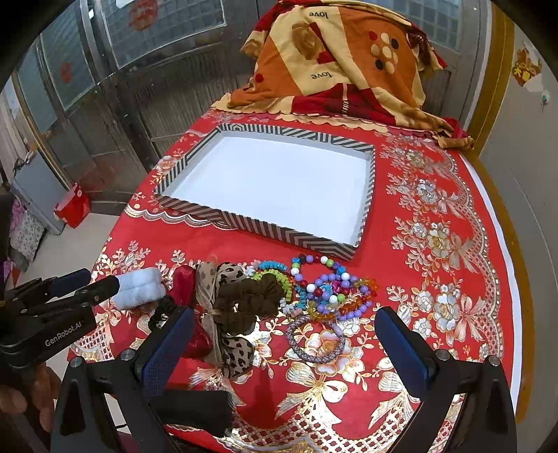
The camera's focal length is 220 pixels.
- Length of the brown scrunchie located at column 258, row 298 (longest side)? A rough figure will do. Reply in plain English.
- The length of the brown scrunchie located at column 258, row 298 is about 77 mm.
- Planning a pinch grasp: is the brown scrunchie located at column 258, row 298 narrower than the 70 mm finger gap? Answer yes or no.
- Yes
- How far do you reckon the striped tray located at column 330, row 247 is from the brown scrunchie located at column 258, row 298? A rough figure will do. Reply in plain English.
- As the crow flies, the striped tray located at column 330, row 247 to the brown scrunchie located at column 258, row 298 is 99 mm.
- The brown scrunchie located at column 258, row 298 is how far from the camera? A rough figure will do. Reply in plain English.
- The distance between the camera and the brown scrunchie located at column 258, row 298 comes out to 222 mm.
